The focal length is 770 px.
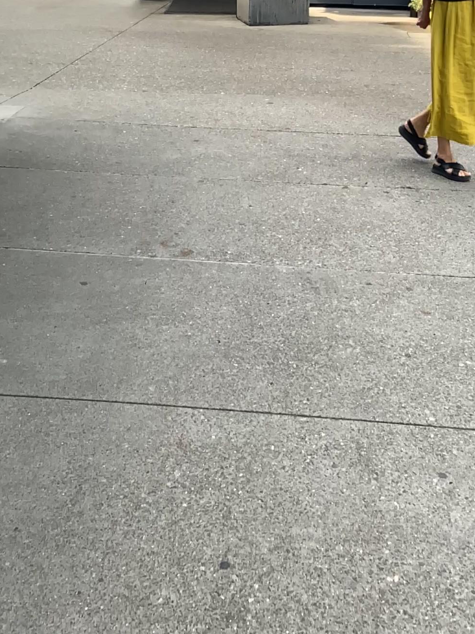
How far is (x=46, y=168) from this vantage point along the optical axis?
450 centimetres

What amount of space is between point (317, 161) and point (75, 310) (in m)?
2.22

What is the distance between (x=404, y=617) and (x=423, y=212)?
264 centimetres

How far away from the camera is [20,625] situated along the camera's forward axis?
1.69 m

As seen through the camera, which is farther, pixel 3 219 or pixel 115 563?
pixel 3 219

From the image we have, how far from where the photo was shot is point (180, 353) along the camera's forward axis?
2.71 metres

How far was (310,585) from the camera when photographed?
5.89 feet

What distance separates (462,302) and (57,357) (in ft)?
5.21

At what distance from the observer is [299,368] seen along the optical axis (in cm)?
264

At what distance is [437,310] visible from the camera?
3023mm

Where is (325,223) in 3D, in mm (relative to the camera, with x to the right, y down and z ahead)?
(437, -469, 3839)

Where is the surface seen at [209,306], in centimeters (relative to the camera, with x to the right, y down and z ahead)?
(-11, -4, 303)

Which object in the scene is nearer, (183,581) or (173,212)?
(183,581)

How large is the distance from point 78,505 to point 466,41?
10.7ft

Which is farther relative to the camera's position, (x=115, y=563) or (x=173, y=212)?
(x=173, y=212)

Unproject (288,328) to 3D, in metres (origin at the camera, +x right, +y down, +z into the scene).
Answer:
(0.19, 0.04, 2.88)

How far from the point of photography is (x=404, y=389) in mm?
2526

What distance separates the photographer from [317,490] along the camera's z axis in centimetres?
209

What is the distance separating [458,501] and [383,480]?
0.68 feet

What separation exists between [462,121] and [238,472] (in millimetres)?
2858

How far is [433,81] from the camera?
422 centimetres
